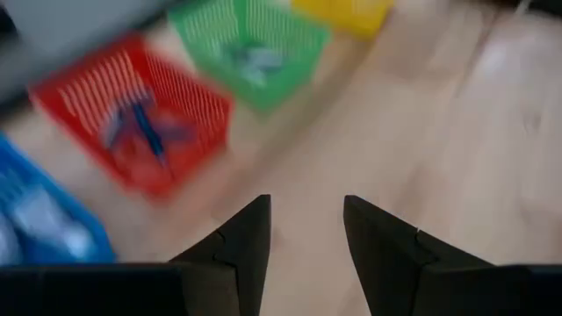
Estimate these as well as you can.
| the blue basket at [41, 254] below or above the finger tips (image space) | below |
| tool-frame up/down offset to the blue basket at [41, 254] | down 9.3 cm |
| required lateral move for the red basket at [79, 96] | left |
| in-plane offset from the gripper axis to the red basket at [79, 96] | left 21.3 cm, then up 2.0 cm |
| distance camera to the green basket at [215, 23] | 35.8 cm |
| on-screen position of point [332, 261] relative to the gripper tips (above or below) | below |
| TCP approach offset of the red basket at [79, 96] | 18.7 cm |
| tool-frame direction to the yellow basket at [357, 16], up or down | up |
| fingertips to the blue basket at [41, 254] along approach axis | 9.0 cm |
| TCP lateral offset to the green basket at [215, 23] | left 9.7 cm |
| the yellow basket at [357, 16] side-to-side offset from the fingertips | right 8.6 cm |
